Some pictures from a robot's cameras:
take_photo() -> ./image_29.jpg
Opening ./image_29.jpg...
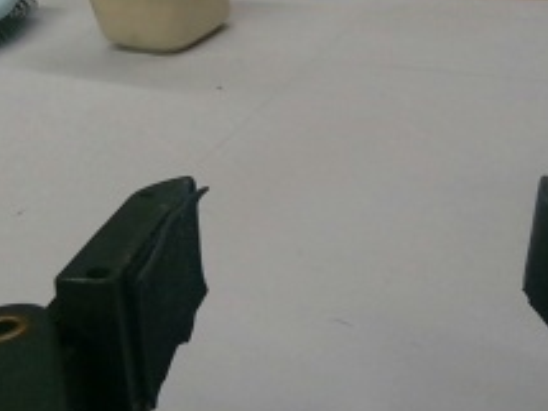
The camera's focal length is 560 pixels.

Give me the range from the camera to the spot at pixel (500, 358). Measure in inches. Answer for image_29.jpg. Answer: 6.4
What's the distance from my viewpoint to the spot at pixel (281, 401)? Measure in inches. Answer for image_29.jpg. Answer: 6.4
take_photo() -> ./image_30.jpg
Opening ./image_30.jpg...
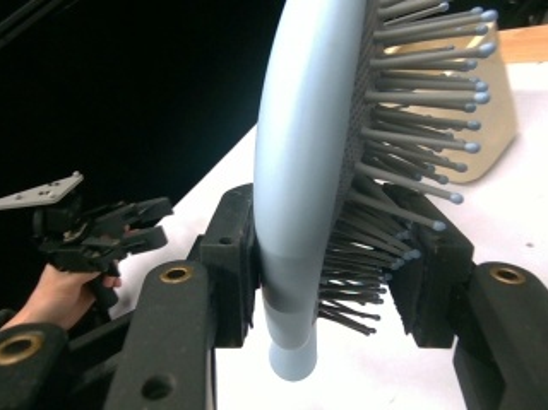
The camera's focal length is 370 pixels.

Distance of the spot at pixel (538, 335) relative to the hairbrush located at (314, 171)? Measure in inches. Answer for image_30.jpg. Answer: 1.8
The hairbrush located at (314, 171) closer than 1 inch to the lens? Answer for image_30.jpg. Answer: No
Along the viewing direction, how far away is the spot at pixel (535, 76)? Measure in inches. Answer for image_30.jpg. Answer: 13.7
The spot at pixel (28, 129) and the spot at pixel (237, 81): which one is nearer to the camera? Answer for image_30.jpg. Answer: spot at pixel (28, 129)
